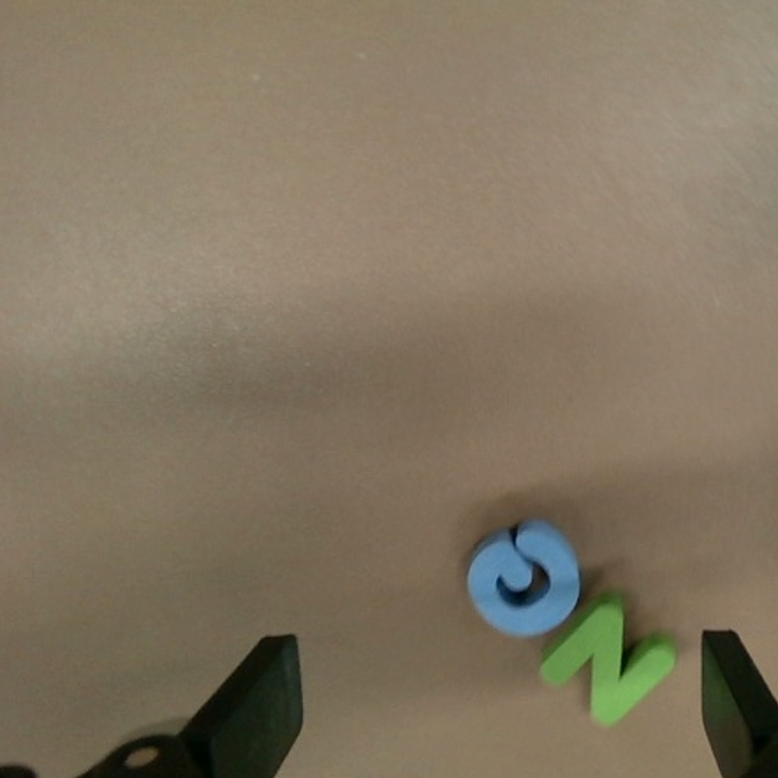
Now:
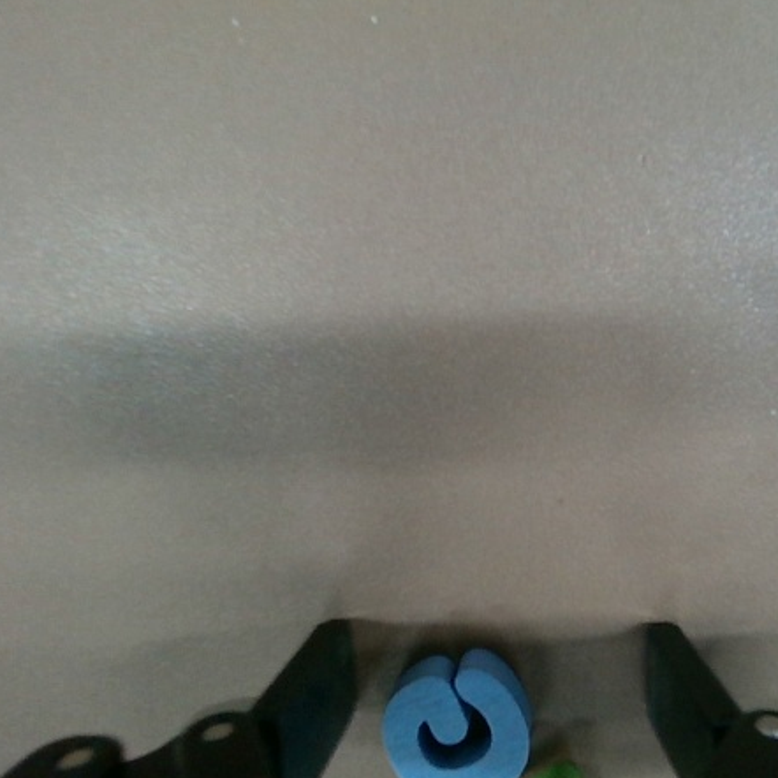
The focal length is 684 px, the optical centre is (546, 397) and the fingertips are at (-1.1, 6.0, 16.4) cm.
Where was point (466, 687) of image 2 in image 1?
[526, 547]
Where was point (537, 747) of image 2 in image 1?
[586, 580]
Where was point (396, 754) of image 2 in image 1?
[482, 603]
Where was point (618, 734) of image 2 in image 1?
[644, 562]
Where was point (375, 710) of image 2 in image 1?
[459, 573]
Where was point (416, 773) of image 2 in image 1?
[499, 614]
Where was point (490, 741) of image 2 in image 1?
[549, 583]
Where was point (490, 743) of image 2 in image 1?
[549, 584]
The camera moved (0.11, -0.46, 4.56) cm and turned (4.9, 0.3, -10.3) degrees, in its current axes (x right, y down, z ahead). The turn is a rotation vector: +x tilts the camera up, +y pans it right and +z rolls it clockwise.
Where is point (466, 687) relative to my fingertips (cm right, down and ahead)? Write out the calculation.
Match in image 1: (526, 547)
Lens distortion: small
Corrected for the turn = (526, 547) rotated by (-4.9, -0.3, 10.3) degrees = (490, 603)
Shift in y = 603 - 687 = -84 px
Pixels from centre = 603 - 397 = 206 px
Depth = (focal length × move down - pixels from centre × move ahead) / shift = (684 × (-0.46) - 206 × 4.56) / (-84) = (-314.64 - 939.36) / (-84) = -1254 / (-84) = 14.9 cm
Right of the camera = (x - centre x) × depth / focal length = (466 - 546) × 14.9 / 684 = -1.7 cm
Down from the camera = (y - centre y) × depth / focal length = (687 - 397) × 14.9 / 684 = 6.3 cm
From the fingertips = (right, down, depth) - fingertips = (-1.7, 6.3, 14.9) - (-1.1, 6.0, 16.4) = (-0.6, 0.3, -1.5) cm
Between the fingers? yes
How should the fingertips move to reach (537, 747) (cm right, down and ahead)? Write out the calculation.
Match in image 1: (586, 580)
Lens distortion: small
Corrected for the turn = (586, 580) rotated by (-4.9, -0.3, 10.3) degrees = (544, 648)
Shift in y = 648 - 747 = -99 px
Pixels from centre = 648 - 397 = 251 px
Depth = (focal length × move down - pixels from centre × move ahead) / shift = (684 × (-0.46) - 251 × 4.56) / (-99) = (-314.64 - 1144.56) / (-99) = -1459.2 / (-99) = 14.7 cm
Right of the camera = (x - centre x) × depth / focal length = (537 - 546) × 14.7 / 684 = -0.2 cm
Down from the camera = (y - centre y) × depth / focal length = (747 - 397) × 14.7 / 684 = 7.5 cm
From the fingertips = (right, down, depth) - fingertips = (-0.2, 7.5, 14.7) - (-1.1, 6.0, 16.4) = (0.9, 1.5, -1.7) cm
Between the fingers? maybe
